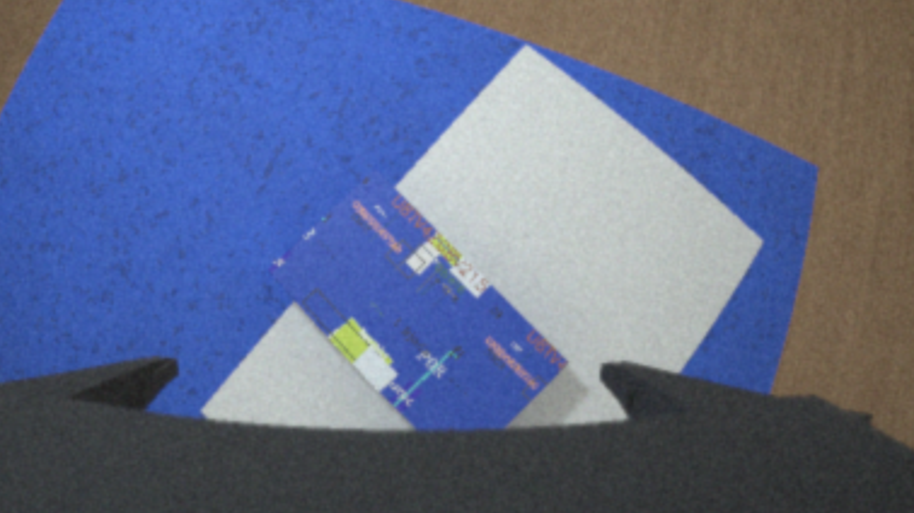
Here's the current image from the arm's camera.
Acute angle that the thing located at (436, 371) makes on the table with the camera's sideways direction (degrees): 45
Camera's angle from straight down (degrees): 7
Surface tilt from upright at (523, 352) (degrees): 90
